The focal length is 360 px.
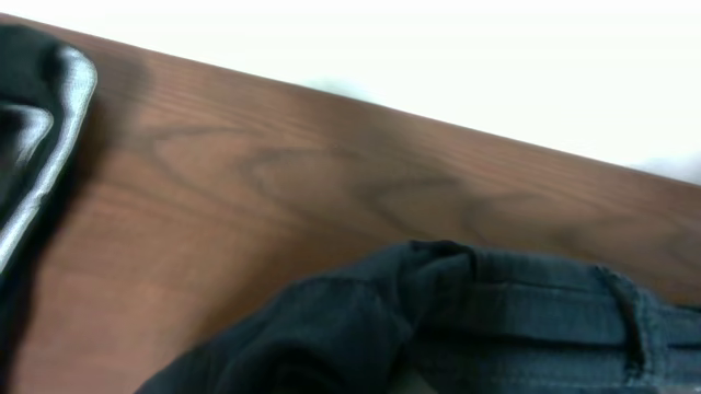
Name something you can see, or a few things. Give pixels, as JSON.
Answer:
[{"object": "navy fabric", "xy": [460, 317]}]

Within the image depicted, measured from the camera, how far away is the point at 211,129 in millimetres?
314

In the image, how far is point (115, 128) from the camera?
0.966ft

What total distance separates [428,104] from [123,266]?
290 millimetres

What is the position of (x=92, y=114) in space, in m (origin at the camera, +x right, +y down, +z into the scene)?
(-0.219, -0.070, 0.295)

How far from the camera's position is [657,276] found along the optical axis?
0.36 m

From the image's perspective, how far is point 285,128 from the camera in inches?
13.04

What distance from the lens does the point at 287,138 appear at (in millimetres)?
327

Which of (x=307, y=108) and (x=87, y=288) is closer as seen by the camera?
(x=87, y=288)

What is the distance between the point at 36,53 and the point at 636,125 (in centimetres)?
48.3

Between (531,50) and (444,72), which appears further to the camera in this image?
(444,72)

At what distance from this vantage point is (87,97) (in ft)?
0.77

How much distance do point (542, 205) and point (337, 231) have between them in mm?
216

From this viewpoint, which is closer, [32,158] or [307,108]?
[32,158]

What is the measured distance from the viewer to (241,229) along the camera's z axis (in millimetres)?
284

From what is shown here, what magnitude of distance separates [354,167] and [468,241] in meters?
0.12

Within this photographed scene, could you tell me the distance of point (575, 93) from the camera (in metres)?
0.30

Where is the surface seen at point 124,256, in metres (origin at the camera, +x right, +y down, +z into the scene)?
(-0.167, 0.043, 0.257)
